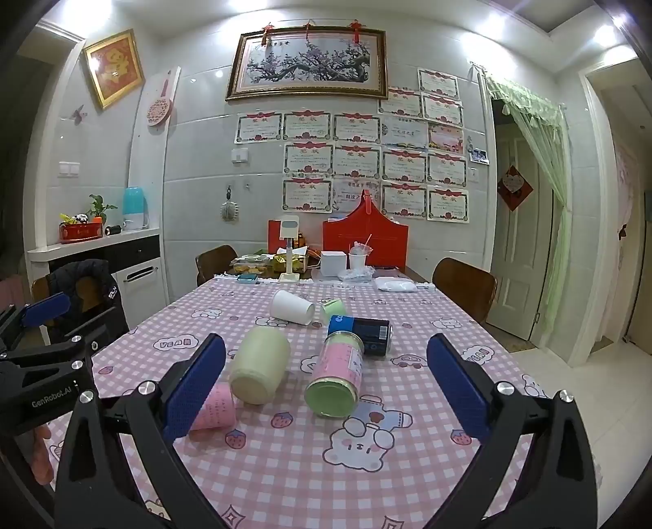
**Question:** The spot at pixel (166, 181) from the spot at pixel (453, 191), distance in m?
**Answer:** 1.81 m

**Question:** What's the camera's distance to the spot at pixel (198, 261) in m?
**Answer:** 0.89 m

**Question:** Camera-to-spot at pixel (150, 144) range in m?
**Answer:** 1.26 m

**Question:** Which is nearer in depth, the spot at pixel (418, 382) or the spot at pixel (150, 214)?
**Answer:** The spot at pixel (418, 382)

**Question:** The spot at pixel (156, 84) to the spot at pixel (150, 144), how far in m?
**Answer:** 0.51 m

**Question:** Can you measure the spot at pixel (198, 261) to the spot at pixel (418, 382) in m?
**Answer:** 0.86 m

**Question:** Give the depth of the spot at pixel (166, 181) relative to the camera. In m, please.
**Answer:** 1.35 m

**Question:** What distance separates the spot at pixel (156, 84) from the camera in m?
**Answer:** 1.15 m

